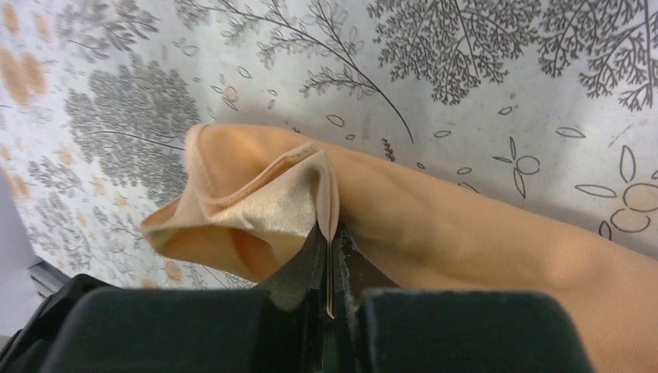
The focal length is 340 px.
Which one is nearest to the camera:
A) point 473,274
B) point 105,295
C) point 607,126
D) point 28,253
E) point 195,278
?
point 105,295

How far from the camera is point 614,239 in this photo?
0.345 feet

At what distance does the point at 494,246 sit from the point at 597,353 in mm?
48

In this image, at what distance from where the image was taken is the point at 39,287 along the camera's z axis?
47.0 cm

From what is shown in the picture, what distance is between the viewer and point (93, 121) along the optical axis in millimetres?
238

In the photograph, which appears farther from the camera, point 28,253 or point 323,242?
point 28,253

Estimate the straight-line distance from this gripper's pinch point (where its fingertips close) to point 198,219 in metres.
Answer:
0.059

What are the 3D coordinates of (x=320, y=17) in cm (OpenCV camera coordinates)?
(-0.4, -6.6, 12.7)

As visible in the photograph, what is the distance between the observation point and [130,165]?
233mm

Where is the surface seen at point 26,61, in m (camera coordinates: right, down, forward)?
(-0.235, -0.099, 0.256)

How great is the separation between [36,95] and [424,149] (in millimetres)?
316

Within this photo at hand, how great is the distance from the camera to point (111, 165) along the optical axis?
24.8 cm

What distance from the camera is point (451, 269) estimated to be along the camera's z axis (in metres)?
0.125

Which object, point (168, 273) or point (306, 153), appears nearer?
point (306, 153)

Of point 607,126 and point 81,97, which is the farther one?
point 81,97

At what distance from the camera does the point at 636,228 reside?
0.101m

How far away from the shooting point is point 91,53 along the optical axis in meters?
0.210

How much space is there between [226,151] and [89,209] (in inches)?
8.88

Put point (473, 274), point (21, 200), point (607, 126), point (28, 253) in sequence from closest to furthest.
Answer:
point (607, 126)
point (473, 274)
point (21, 200)
point (28, 253)

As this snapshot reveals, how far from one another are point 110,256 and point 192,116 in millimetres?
204

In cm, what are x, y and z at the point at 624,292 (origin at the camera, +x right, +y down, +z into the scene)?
(9.2, 3.2, 10.4)

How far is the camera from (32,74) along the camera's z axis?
25.8 centimetres

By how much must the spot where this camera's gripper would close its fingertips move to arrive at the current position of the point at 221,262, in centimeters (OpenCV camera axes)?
(-5.4, 1.7, 1.7)

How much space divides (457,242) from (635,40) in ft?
0.245

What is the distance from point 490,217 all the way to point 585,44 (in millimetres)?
57

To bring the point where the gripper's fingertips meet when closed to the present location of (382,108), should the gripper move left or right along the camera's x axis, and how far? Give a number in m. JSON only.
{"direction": "right", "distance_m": 0.020}

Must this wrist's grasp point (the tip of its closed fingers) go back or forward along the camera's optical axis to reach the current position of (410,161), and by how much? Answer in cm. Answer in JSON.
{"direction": "back", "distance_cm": 2.0}
